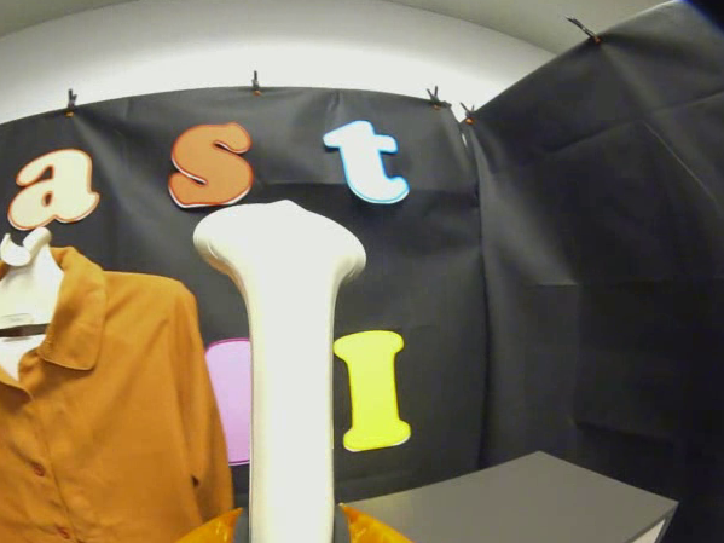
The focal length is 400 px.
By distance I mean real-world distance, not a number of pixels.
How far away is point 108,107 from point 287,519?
1.14m

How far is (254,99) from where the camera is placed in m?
0.96

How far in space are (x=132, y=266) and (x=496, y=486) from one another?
32.24 inches

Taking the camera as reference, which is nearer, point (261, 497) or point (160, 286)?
point (261, 497)

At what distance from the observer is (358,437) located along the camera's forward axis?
82.1 centimetres

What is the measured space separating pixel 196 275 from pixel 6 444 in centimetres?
56.1

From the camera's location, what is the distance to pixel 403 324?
3.022 feet

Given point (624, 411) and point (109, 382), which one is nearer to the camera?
point (109, 382)

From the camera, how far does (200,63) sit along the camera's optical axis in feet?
3.18

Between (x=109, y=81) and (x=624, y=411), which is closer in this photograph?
(x=624, y=411)

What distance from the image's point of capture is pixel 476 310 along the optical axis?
3.301ft

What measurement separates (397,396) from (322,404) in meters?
0.81

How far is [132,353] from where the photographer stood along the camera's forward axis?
1.124ft

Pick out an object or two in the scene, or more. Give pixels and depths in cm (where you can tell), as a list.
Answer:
- white hanger (22,294)
- orange shirt (68,433): 28.6 cm
- white garment steamer (288,397): 11.8 cm

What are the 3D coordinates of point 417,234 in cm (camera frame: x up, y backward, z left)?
(11.0, -98.7, -14.0)

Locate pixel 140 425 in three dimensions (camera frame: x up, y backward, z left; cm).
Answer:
(-16.8, -31.6, 21.6)

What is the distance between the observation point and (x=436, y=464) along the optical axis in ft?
2.88

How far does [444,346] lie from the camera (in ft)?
3.11
